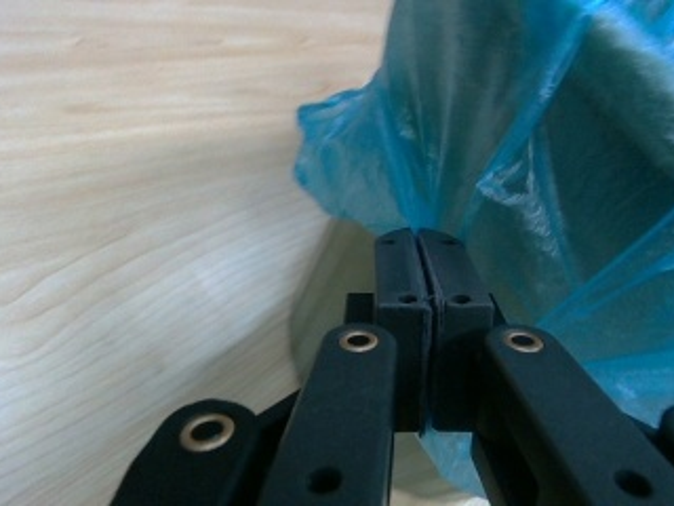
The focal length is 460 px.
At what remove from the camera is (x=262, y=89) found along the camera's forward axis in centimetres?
36.4

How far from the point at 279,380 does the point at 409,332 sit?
0.160m

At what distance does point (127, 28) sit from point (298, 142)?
0.146m

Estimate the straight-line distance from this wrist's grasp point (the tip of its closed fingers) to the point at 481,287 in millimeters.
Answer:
30

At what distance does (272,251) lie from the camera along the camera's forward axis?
0.896 feet

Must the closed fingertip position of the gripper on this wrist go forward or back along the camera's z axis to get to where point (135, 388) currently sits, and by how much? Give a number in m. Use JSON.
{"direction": "forward", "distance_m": 0.088}

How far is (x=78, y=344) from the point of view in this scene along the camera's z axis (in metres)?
0.202

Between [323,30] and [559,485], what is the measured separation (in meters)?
0.491

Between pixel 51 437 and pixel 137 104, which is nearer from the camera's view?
pixel 51 437

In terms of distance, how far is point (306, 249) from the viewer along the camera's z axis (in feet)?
0.933

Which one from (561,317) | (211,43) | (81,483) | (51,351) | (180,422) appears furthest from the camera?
(211,43)

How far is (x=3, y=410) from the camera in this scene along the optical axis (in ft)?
0.585

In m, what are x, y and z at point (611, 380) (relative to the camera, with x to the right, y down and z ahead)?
(0.063, 0.029, 0.099)

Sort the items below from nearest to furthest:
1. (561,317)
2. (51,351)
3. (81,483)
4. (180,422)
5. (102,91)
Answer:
(180,422), (561,317), (81,483), (51,351), (102,91)

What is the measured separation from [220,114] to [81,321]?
0.175 metres

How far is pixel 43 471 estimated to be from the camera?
17.2cm

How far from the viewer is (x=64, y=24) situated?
0.315 metres

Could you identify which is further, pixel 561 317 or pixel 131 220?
pixel 131 220

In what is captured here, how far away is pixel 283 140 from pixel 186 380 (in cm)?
19.1

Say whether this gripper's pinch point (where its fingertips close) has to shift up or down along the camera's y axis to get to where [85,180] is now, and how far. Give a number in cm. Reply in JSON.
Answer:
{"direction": "up", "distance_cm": 4.6}

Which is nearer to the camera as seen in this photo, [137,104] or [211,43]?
[137,104]

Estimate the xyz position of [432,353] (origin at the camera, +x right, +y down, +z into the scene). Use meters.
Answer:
(0.018, 0.018, 0.082)

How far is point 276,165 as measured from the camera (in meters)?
0.319

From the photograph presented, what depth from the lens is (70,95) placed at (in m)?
0.281

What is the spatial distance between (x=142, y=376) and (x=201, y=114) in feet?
0.609

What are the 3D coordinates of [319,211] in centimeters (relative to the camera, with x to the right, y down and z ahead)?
(-1.1, -2.7, 30.8)

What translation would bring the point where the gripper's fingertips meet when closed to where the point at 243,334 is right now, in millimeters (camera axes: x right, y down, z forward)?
(-65, 33, 122)
